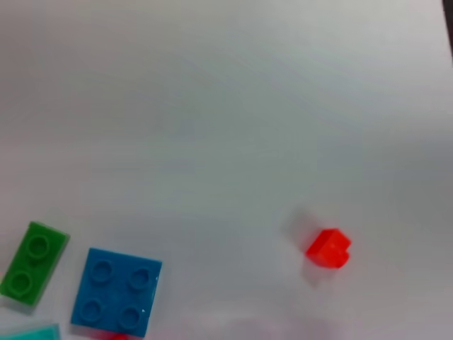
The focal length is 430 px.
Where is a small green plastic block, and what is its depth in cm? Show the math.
Pixel: (43, 244)
Opposite edges: (15, 254), (51, 272)
Size in pixels = √((51 − 15)² + (272 − 254)²) = 40 px
Actual size ≈ 1.6 cm
Depth = focal length × actual size / size in pixels = 430 × 1.6 / 40 = 17.2 cm
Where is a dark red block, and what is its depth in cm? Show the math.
Pixel: (328, 251)
Opposite edges: (319, 265), (343, 234)
Size in pixels = √((343 − 319)² + (265 − 234)²) = 39 px
Actual size ≈ 1.8 cm
Depth = focal length × actual size / size in pixels = 430 × 1.8 / 39 = 19.8 cm
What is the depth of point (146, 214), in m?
0.195
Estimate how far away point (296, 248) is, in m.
0.203
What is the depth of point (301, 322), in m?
0.198
